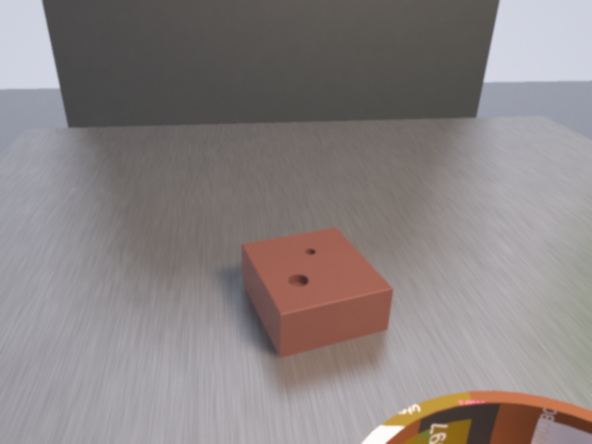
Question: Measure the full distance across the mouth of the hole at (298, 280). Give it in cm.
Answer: About 1.0 centimeters

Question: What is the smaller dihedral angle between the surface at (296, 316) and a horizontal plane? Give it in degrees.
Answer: About 89°

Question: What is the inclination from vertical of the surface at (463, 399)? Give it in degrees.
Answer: About 89°

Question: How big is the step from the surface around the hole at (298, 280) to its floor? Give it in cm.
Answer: About 0.5 centimeters

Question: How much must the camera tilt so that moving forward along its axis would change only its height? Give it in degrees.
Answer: About 61°

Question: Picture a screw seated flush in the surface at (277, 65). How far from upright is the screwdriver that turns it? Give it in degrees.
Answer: About 90°

